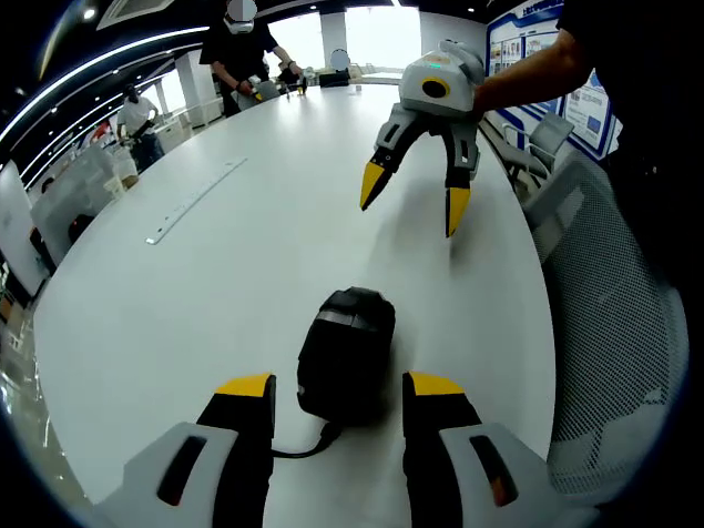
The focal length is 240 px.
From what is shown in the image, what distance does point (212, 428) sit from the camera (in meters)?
0.05

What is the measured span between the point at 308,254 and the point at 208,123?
5847 millimetres

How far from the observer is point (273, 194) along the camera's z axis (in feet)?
1.21

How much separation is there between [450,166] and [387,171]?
0.226ft

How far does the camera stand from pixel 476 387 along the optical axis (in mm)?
170

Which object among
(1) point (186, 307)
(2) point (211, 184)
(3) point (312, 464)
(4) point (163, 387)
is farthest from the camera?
(2) point (211, 184)

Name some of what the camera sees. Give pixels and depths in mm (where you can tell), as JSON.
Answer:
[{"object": "mesh chair", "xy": [618, 318]}, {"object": "tape measure", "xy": [346, 354], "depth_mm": 109}]

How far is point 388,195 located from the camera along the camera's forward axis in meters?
0.35

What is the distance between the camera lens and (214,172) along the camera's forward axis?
468 millimetres

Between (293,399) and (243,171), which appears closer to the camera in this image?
(293,399)

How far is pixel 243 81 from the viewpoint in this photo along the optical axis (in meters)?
1.04

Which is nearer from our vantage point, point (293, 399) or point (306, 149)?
point (293, 399)

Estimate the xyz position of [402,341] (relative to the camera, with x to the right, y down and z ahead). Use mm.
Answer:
(47, 70, 203)

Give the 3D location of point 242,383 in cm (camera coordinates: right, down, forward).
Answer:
(-4.8, 5.2, 8.5)

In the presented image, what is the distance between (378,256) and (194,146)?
895 millimetres

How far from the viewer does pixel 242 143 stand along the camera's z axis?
0.59m

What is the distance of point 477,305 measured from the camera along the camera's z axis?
22.3 centimetres

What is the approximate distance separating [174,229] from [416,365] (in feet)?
1.42
